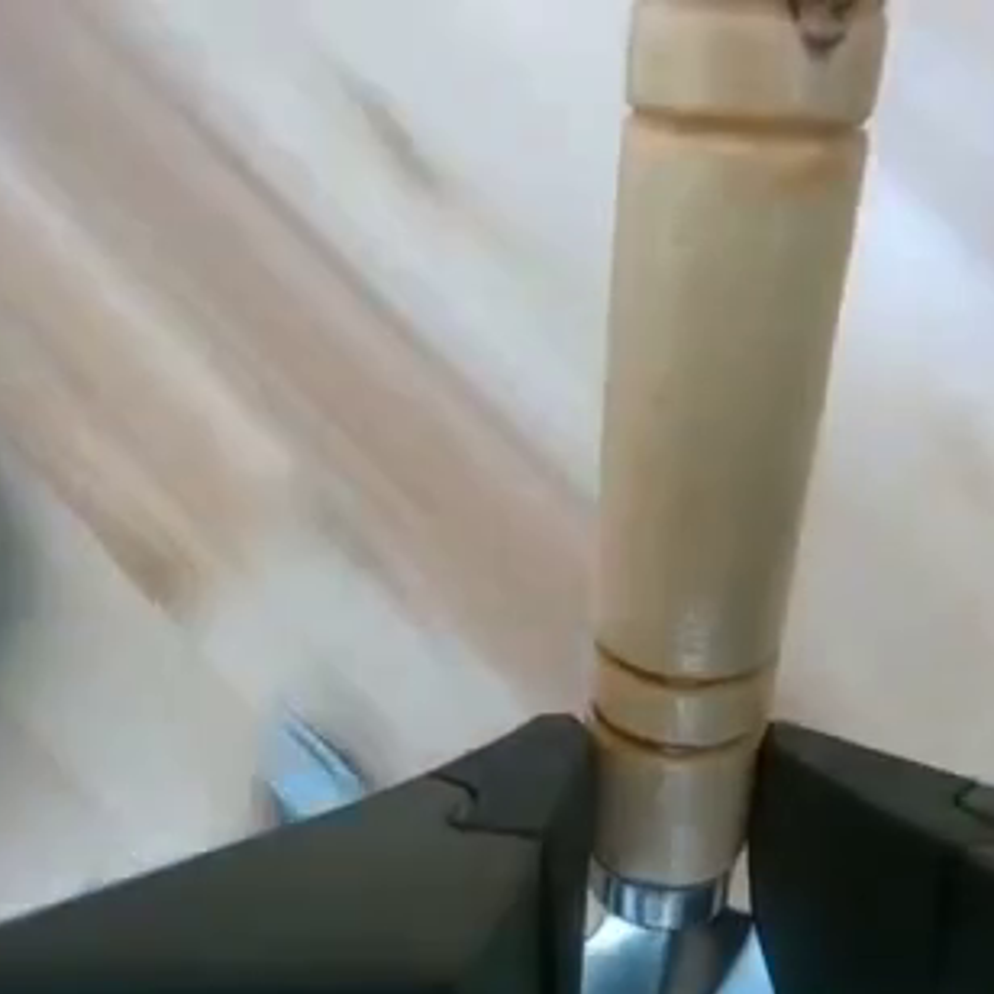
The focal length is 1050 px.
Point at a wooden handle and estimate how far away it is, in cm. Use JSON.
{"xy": [750, 75], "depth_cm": 6.9}
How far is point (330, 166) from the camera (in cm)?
21.0
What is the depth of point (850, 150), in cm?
7.4
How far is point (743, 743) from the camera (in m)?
0.096
